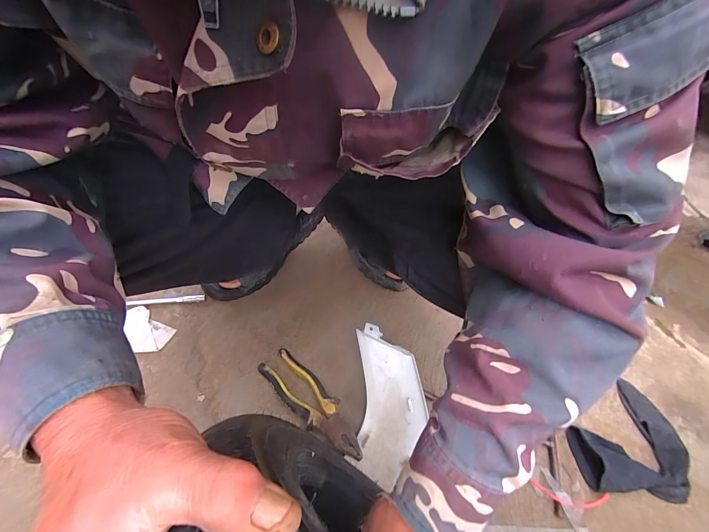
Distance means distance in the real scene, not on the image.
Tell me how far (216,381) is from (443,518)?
14.55 inches

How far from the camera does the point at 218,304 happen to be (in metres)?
0.568

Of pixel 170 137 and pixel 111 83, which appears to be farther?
pixel 170 137

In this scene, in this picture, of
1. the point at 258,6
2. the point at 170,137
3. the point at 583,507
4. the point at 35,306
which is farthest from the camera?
the point at 583,507

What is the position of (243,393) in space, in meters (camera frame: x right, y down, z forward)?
(-0.162, 0.186, 0.472)

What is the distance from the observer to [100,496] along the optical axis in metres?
0.129

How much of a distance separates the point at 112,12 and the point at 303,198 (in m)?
0.214

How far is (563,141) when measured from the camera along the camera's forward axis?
19.4 cm

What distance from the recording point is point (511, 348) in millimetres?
232

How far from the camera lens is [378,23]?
17.1cm

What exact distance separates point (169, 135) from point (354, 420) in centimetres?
41.5

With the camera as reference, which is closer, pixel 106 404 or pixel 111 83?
pixel 106 404

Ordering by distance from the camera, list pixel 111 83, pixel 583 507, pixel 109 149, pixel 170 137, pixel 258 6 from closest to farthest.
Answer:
pixel 258 6 < pixel 111 83 < pixel 170 137 < pixel 109 149 < pixel 583 507

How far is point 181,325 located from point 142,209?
0.255 m

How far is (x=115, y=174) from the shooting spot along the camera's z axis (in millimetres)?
316

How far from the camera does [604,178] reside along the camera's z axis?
7.29 inches

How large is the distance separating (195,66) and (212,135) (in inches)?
2.52

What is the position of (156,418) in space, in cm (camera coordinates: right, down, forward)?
(-9.7, 7.5, 15.8)

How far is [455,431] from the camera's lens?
23.9 centimetres

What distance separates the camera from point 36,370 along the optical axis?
0.159 m

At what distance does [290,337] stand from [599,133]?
47.4 centimetres

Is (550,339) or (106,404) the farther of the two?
(550,339)

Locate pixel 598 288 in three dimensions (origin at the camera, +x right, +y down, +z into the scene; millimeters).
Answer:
(163, 15, 215)
